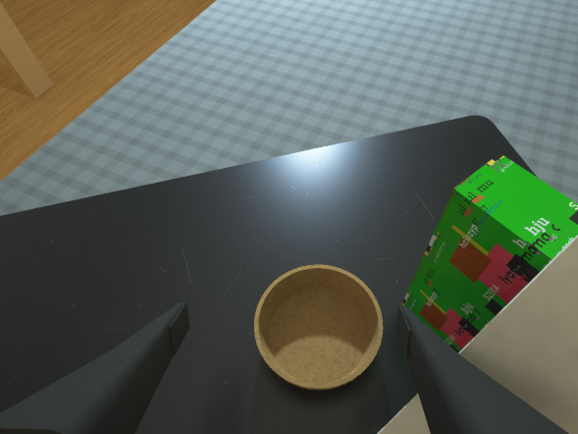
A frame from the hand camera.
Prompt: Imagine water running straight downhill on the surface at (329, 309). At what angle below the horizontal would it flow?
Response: 0°

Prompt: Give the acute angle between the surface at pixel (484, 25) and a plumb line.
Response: 90°

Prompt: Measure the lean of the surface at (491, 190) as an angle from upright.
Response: 90°

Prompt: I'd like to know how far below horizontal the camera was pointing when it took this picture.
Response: 54°

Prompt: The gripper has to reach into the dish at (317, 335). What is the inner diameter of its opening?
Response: 2.7 in

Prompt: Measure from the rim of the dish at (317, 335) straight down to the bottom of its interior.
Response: 0.8 in

